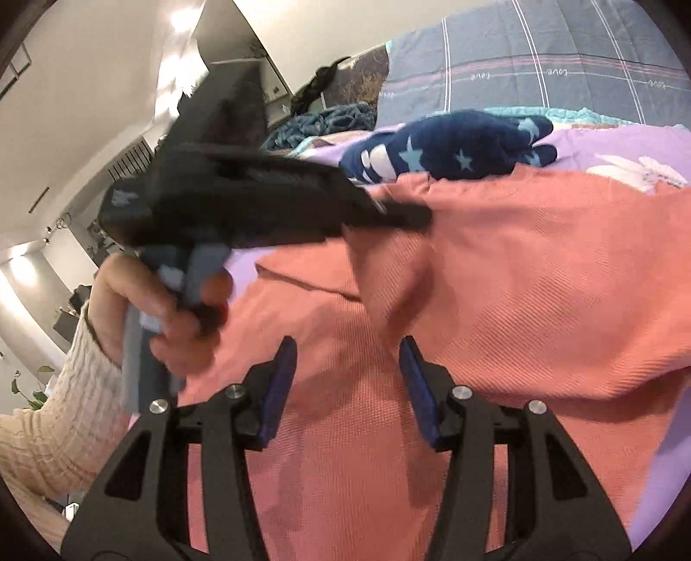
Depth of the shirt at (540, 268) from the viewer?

It's 13.4 cm away.

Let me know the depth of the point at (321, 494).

It's roughly 9.6 cm from the lens.

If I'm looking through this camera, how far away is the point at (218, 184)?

Roughly 8.5 cm.

